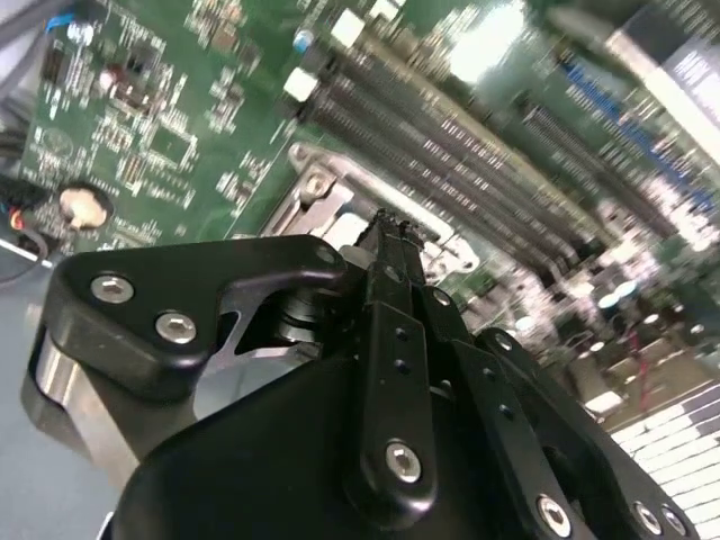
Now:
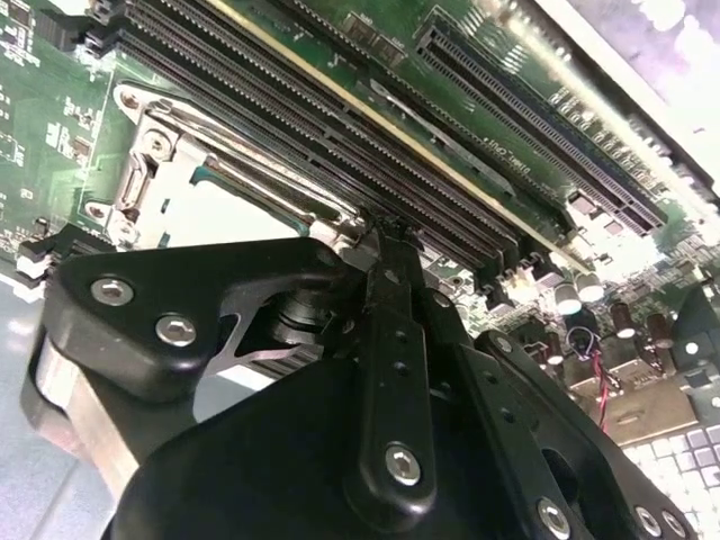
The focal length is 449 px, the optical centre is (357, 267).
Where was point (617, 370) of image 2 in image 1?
[645, 350]
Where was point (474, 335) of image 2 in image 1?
[530, 333]
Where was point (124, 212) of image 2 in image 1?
hidden
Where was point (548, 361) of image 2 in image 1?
[591, 348]
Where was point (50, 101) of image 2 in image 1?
[231, 156]
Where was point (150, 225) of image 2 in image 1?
hidden
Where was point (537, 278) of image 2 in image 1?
[592, 276]
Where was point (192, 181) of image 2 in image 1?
[337, 214]
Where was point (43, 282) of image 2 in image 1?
hidden
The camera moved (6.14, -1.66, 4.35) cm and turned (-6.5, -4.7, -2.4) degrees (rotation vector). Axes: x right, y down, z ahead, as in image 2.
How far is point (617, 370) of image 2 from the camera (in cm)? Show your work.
In image 1: (645, 350)
Lens distortion: small
With the camera's turn undone = (645, 350) rotated by (6.5, 4.7, 2.4) degrees = (692, 315)
Parallax in x = 692 - 617 = 75 px
Pixels from centre = 692 - 357 = 335 px
Depth = (focal length * move right - pixels from centre * move ahead) / parallax = (449 * 6.14 - 335 * 4.35) / 75 = (2756.86 - 1457.25) / 75 = 1299.61 / 75 = 17.3 cm
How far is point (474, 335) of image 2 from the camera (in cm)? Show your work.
In image 1: (530, 333)
Lens distortion: small
With the camera's turn undone = (530, 333) rotated by (6.5, 4.7, 2.4) degrees = (570, 291)
Parallax in x = 570 - 474 = 96 px
Pixels from centre = 570 - 357 = 213 px
Depth = (focal length * move right - pixels from centre * move ahead) / parallax = (449 * 6.14 - 213 * 4.35) / 96 = (2756.86 - 926.55) / 96 = 1830.31 / 96 = 19.1 cm
